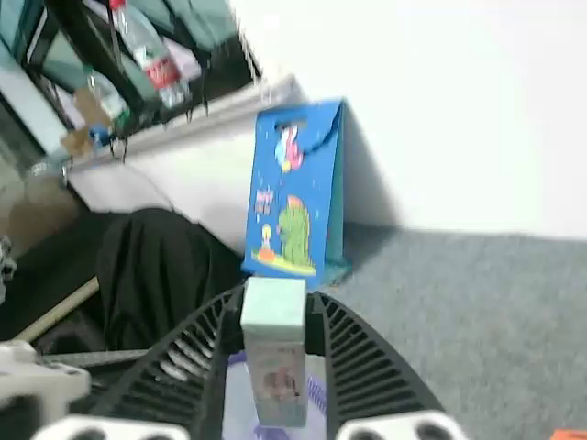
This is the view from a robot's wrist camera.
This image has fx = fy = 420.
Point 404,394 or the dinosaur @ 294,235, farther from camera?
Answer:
the dinosaur @ 294,235
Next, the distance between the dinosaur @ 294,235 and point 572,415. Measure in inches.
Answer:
15.7 in
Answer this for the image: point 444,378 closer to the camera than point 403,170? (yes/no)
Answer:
yes
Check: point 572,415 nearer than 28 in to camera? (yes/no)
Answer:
yes
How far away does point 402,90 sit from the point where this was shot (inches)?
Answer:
20.0 in
